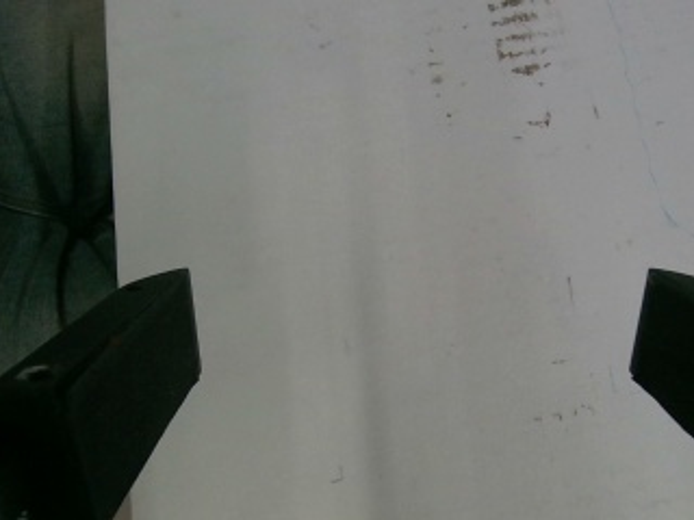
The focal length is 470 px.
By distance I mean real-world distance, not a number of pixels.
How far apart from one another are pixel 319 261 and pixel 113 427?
0.18 m

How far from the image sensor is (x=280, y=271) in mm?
252

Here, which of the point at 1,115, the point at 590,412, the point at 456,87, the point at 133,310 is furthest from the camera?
the point at 1,115

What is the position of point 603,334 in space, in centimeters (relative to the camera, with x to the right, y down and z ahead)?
(13.9, 4.1, 24.7)

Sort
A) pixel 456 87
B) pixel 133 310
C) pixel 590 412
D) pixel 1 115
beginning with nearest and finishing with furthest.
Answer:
pixel 133 310 → pixel 590 412 → pixel 456 87 → pixel 1 115

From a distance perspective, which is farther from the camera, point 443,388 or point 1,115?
point 1,115

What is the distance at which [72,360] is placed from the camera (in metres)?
0.07

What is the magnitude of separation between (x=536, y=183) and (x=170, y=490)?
0.819 ft

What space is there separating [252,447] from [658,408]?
0.698 feet

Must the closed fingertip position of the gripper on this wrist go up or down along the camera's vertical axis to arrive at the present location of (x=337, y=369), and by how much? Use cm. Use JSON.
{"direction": "down", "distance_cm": 5.0}

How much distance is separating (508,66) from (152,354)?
0.26 meters

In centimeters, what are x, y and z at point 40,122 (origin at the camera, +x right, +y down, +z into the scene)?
(-24.5, -11.0, 38.9)

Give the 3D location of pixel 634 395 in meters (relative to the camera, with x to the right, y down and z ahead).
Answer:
(0.153, 0.072, 0.242)

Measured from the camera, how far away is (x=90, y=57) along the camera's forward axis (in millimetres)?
393

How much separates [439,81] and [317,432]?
0.672 ft

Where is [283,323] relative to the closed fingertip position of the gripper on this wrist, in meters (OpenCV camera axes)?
(-0.048, 0.027, 0.135)

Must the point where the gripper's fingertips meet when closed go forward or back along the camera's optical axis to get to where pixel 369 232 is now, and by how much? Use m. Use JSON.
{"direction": "forward", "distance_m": 0.143}

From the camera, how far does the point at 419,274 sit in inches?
9.91

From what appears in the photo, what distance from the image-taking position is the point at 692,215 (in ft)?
0.85

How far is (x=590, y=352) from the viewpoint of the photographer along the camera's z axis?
0.24 metres

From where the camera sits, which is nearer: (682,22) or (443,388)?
(443,388)

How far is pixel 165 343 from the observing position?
8.5 cm

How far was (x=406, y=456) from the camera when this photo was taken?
23.6 centimetres

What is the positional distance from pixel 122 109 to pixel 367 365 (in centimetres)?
19.3

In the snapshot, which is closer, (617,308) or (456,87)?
(617,308)

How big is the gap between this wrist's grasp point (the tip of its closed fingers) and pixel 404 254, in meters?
0.14

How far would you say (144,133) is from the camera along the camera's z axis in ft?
0.86
